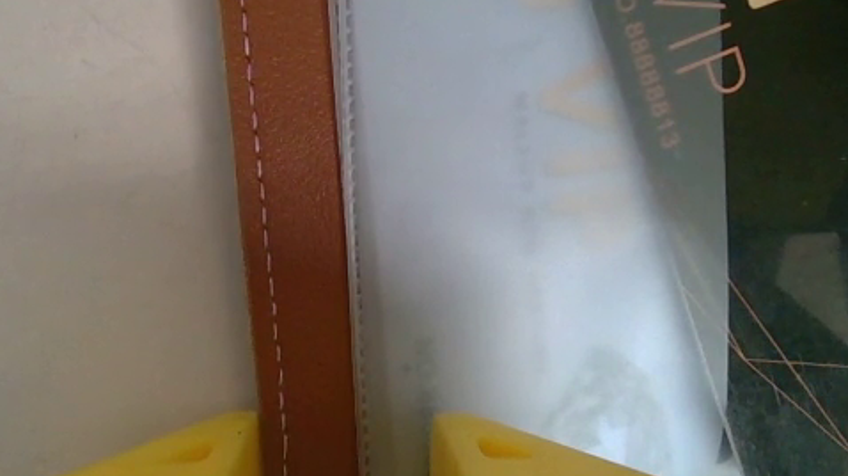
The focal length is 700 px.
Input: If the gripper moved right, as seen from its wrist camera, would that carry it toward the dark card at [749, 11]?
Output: yes
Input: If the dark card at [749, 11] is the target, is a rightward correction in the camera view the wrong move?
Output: no
